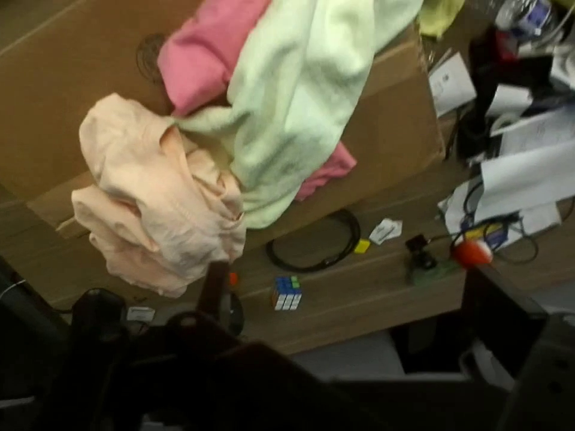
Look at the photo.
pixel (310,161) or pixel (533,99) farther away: pixel (533,99)
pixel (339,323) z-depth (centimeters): 129
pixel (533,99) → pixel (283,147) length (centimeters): 63
